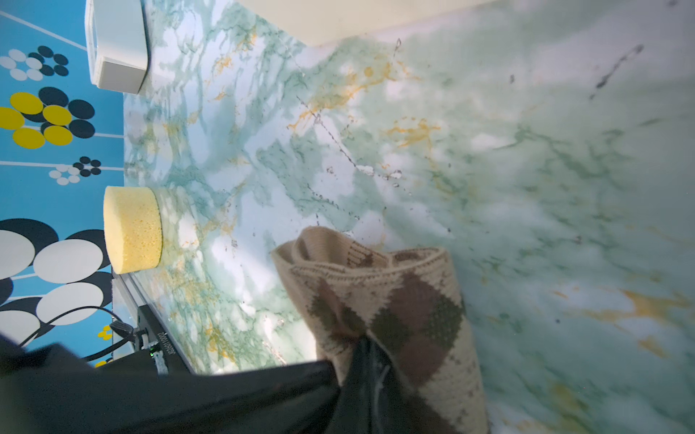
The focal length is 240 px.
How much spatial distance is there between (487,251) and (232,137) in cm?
19.4

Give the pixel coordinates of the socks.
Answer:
[398,304]

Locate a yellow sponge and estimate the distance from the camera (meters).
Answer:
[131,229], 0.277 meters

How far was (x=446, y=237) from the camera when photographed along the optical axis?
3.89 inches

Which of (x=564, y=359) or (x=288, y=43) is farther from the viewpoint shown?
(x=288, y=43)

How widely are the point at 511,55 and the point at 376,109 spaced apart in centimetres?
5.5

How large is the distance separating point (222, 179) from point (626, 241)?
240mm

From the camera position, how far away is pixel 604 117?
2.77 inches

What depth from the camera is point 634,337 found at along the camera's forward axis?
0.227 feet

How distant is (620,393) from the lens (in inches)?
2.81

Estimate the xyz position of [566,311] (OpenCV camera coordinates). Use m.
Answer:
(0.064, 0.030, 0.078)

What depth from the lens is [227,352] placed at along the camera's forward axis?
8.51 inches

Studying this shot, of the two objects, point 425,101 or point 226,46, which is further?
point 226,46

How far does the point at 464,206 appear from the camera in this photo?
0.094m

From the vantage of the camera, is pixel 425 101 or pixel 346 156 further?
pixel 346 156

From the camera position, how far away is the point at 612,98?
69 millimetres

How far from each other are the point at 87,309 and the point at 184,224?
44.8 cm

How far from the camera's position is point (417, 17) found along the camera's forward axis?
0.098m

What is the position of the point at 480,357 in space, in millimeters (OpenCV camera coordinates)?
(44, 53, 93)
